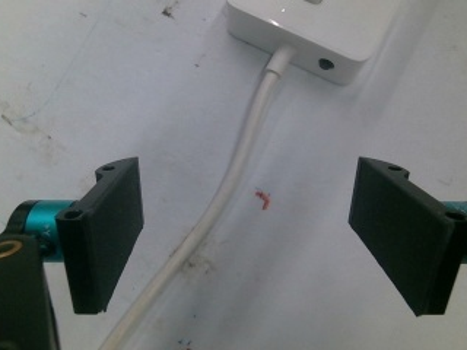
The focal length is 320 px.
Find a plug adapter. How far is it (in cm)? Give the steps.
Pixel: (333, 29)
Edge pixels: (245, 42), (381, 42)
Apparent size = 381 - 245 = 136 px
Real size ≈ 7.4 cm
Depth = focal length · real size / apparent size = 320 · 7.4 / 136 = 17.4 cm
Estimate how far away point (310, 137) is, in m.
0.18
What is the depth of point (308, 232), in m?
0.17
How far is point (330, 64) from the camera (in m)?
0.17
